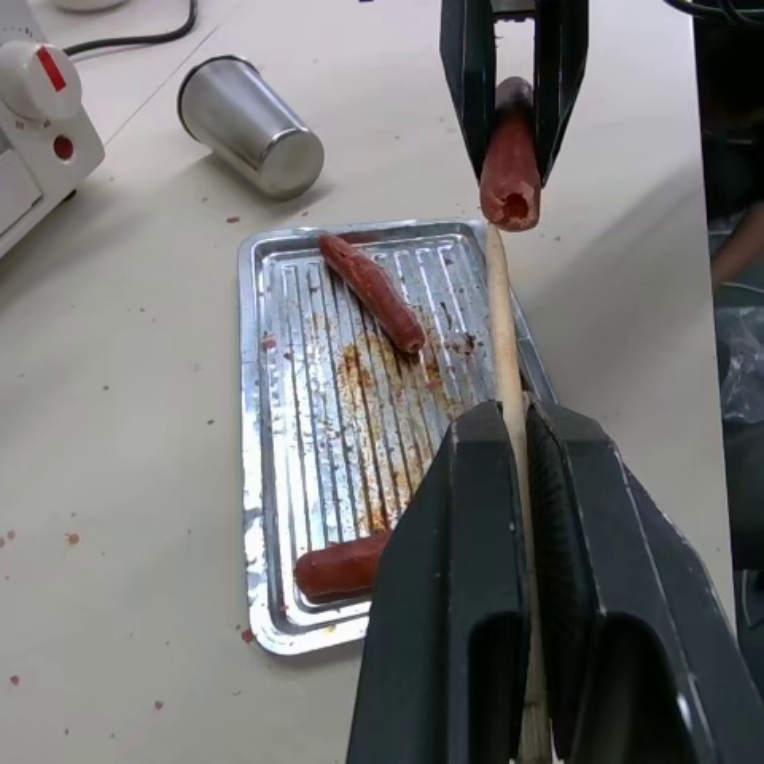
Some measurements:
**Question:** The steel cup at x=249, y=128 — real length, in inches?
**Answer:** Approx. 4.0in.

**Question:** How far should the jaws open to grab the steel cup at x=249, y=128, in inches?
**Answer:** Approx. 2.0in.

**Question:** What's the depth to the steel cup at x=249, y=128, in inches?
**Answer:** Approx. 14.1in.

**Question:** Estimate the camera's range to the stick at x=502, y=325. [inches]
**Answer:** Approx. 4.7in.

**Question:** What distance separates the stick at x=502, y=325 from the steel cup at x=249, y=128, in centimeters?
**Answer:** Approx. 30.2cm.

